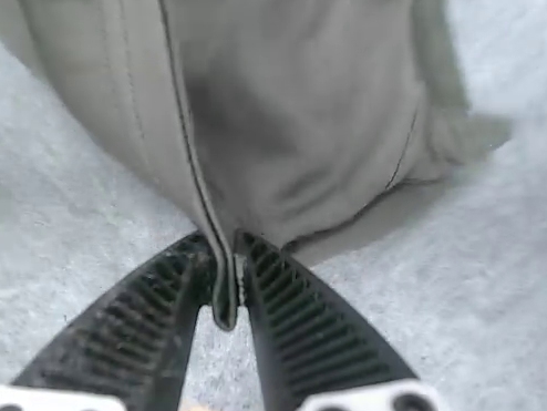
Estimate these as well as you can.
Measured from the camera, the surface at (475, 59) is 219mm away.
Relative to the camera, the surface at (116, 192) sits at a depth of 225mm.
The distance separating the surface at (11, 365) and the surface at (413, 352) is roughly 189mm.
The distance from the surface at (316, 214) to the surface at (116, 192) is 90mm.
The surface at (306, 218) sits 216mm from the camera.
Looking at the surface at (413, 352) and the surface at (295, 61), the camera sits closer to the surface at (295, 61).
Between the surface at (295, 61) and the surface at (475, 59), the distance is 79mm.
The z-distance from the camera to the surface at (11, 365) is 239mm.
